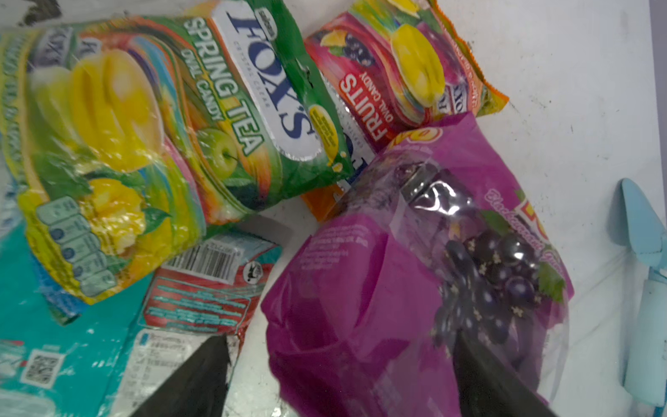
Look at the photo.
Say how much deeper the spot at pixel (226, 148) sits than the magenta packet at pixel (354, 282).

1.3in

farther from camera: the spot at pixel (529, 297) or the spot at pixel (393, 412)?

the spot at pixel (529, 297)

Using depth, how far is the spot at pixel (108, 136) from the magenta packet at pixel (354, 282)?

4.6in

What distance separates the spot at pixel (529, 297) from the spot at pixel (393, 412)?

3.7in

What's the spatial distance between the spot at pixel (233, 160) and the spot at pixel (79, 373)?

4.1in

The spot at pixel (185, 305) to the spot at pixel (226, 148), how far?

2.9in

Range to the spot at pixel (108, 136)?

4.8in

